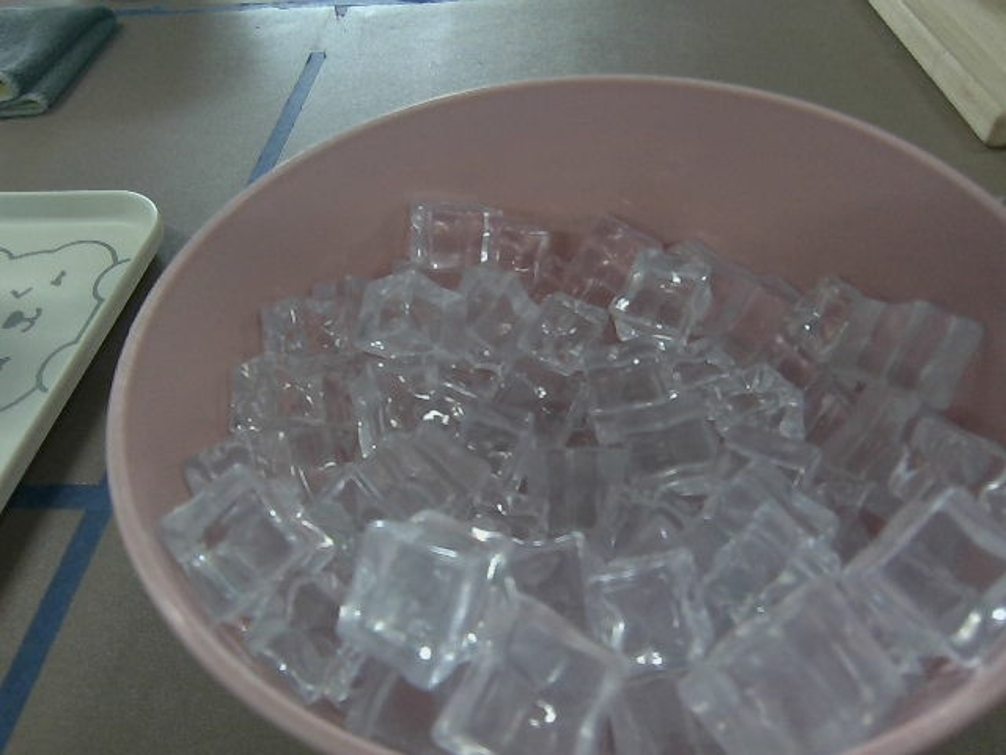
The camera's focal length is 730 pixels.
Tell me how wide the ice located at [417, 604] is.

2.6 cm.

